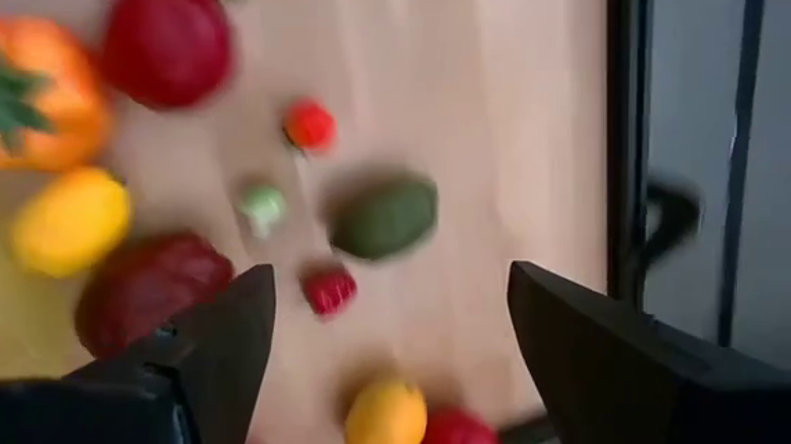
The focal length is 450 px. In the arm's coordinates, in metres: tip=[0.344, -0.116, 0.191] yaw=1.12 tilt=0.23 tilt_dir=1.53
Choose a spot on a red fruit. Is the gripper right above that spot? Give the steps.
Red fruit: at (169, 33)
Spot straight below the gripper: (299, 159)
Offset right in the image ≈ -0.065 m
Offset up in the image ≈ 0.071 m
Image right, in the arm's axes = (cos(yaw), sin(yaw)) = (cos(1.12), sin(1.12)) = (0.436, 0.900)
Image up, in the arm's axes = (-sin(yaw), cos(yaw)) = (-0.900, 0.436)
Move = offset right * image right + offset up * image up = -0.065 * (0.436, 0.900) + 0.071 * (-0.900, 0.436) = (-0.092, -0.028) m
Goal = tip + move = (0.344, -0.116) + (-0.092, -0.028) = (0.252, -0.144) m
Distance to move = sqrt((-0.092)^2 + (-0.028)^2) = 0.096 m
Lined up (within 0.02 m)? 0.096 >= 0.02, so no
